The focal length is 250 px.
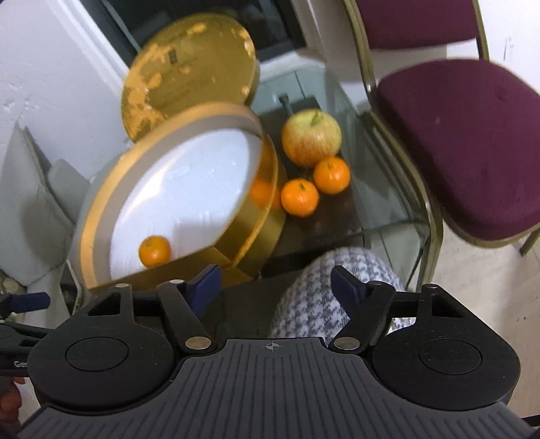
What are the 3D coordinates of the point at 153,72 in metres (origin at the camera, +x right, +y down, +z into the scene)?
(-0.286, -0.332, 0.468)

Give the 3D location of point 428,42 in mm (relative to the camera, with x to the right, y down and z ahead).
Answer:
(348, -398, 402)

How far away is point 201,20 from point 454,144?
585mm

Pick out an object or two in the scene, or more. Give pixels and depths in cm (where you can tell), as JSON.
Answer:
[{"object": "glass table", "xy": [388, 189]}, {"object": "round gold box", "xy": [250, 236], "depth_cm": 25.3}, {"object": "apple", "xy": [311, 138], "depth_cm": 30.1}, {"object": "maroon chair", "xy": [466, 149], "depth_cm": 29.3}]

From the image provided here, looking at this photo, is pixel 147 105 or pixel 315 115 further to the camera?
pixel 147 105

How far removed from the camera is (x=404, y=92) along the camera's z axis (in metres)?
0.39

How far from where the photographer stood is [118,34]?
0.46m

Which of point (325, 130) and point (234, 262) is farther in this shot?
point (325, 130)

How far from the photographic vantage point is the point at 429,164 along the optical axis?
31.5cm

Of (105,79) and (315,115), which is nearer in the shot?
(315,115)

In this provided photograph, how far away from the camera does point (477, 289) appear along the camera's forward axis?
567 mm

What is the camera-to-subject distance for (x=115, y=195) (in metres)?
0.43

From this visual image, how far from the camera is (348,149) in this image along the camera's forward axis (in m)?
0.41

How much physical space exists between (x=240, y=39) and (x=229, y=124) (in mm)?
211

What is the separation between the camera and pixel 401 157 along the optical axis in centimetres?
36.1

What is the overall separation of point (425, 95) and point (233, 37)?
15.77 inches

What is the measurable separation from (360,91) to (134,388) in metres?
0.69

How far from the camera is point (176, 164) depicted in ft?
1.50
